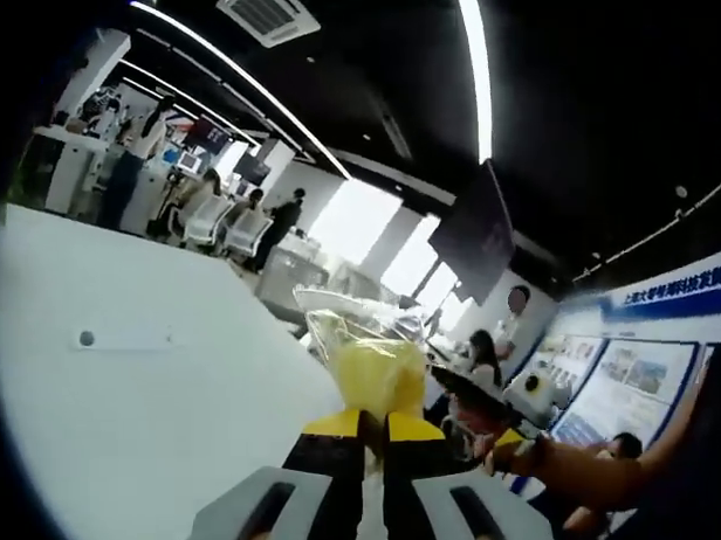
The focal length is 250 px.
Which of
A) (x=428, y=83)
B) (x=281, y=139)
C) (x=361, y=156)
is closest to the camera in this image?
(x=428, y=83)

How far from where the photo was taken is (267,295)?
119.9 cm

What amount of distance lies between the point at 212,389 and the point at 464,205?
75.8 centimetres

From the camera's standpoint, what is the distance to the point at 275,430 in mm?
383

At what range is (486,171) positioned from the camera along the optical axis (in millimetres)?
629

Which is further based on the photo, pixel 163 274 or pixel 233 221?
pixel 233 221

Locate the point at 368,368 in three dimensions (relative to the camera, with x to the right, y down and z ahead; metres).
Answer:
(0.003, 0.045, 0.108)

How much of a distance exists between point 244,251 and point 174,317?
2.21 m

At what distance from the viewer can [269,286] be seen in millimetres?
1214

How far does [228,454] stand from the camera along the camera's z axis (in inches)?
10.59

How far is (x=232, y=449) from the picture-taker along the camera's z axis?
0.926 feet

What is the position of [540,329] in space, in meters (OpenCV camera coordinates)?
(2.343, 0.726, 2.548)

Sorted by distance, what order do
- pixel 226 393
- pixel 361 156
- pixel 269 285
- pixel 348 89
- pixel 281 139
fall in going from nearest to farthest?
1. pixel 226 393
2. pixel 269 285
3. pixel 348 89
4. pixel 361 156
5. pixel 281 139

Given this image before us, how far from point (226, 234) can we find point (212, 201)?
1.436ft

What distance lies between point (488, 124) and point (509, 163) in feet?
2.59

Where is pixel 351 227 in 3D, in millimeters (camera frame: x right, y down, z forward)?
(-157, -752, 4328)

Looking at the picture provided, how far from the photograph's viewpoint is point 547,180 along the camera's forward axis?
166.6 centimetres

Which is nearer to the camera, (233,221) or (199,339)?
(199,339)

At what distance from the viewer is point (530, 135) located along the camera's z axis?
1.39m

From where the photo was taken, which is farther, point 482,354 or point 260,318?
point 482,354

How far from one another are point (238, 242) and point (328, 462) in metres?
2.72

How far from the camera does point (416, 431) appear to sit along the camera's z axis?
7.8 cm

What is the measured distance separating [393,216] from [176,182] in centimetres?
334.3
